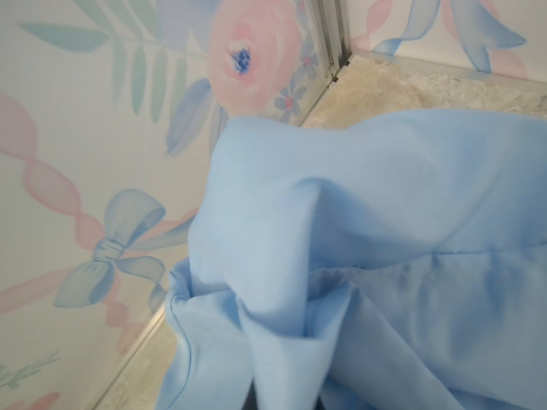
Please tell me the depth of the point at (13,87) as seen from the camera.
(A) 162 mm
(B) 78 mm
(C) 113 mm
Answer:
A
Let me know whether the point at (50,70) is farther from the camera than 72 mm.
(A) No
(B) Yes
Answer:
B
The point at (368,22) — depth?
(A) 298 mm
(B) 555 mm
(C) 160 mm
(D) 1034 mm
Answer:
A
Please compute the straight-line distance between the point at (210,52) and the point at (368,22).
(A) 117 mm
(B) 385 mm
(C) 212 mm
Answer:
C
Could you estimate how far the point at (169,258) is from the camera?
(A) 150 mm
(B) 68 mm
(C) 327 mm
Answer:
C
